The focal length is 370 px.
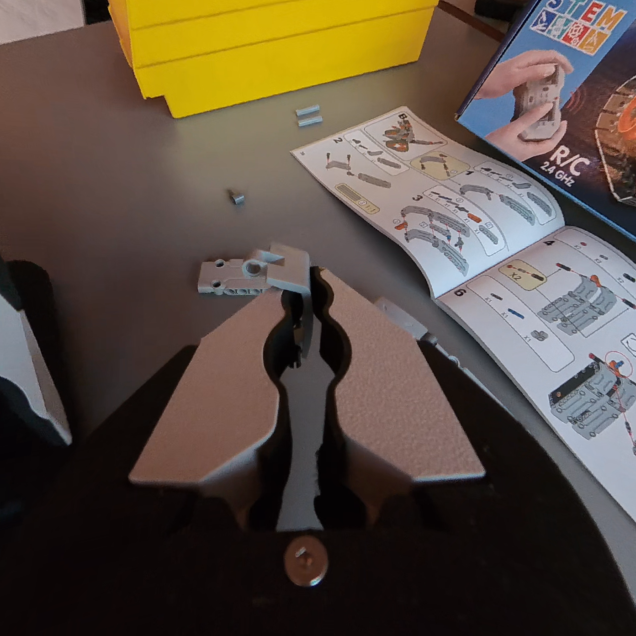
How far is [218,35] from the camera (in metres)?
0.285

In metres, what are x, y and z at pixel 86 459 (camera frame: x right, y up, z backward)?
(-0.043, -0.026, -0.068)

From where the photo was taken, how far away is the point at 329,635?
0.148 feet

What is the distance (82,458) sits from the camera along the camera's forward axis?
0.224 feet

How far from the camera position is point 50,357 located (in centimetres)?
19.9

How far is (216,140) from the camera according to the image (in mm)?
318

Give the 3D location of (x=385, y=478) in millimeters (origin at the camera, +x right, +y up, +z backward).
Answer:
(12, -28, -67)

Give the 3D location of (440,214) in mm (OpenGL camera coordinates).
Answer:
(84, 72, -251)

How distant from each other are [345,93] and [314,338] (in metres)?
0.273

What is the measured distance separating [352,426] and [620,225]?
24.6 centimetres

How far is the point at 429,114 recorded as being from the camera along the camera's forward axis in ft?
1.111

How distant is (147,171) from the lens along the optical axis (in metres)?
0.297

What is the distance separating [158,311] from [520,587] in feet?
0.738

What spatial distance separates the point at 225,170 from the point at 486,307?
225mm

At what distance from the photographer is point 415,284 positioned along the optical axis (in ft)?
0.796

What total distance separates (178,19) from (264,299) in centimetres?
28.0

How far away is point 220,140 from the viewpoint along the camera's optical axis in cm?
31.8
